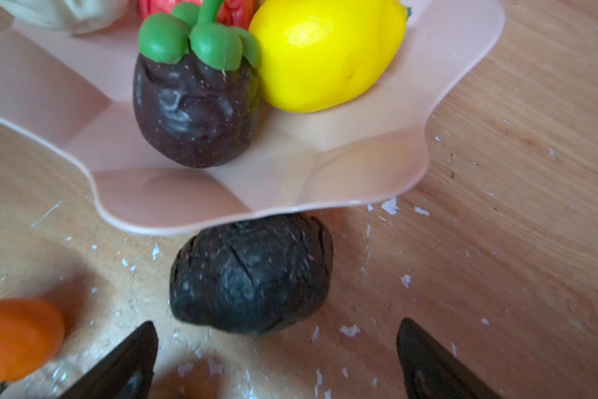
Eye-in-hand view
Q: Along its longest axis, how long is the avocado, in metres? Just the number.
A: 0.075
